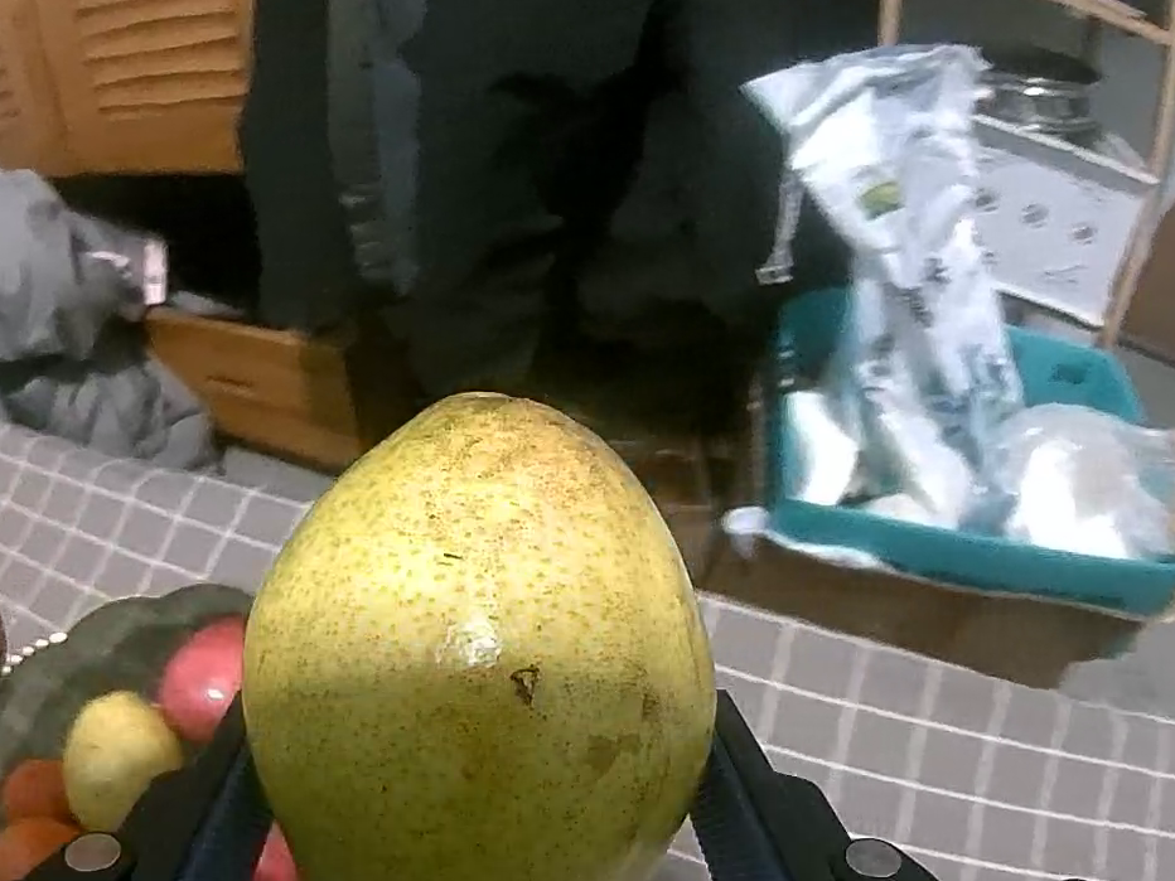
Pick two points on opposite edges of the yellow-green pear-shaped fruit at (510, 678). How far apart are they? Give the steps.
Real size: about 5.6 cm
Edge pixels: (259, 776), (696, 607)
Apparent size = sqrt((696 - 259)^2 + (776 - 607)^2) = 469 px
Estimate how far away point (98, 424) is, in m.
0.864
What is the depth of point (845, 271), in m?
0.626
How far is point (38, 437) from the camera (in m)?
0.511
